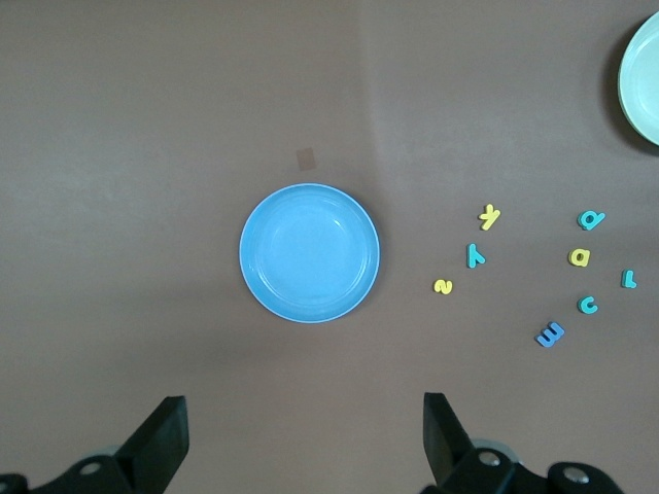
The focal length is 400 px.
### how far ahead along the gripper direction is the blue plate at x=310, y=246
approximately 16.5 in

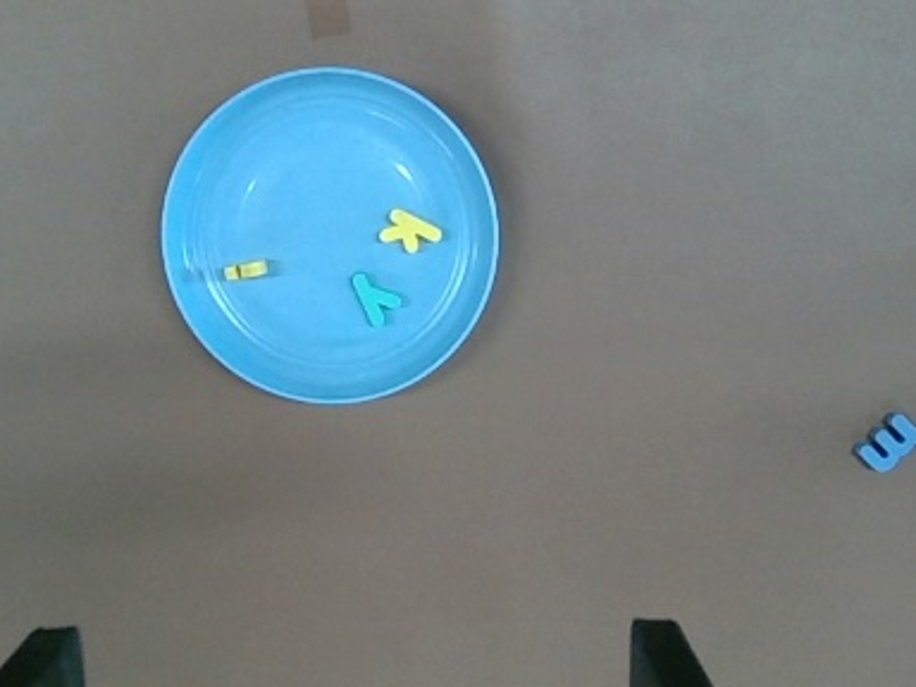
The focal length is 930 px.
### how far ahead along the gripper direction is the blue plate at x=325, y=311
approximately 15.9 in

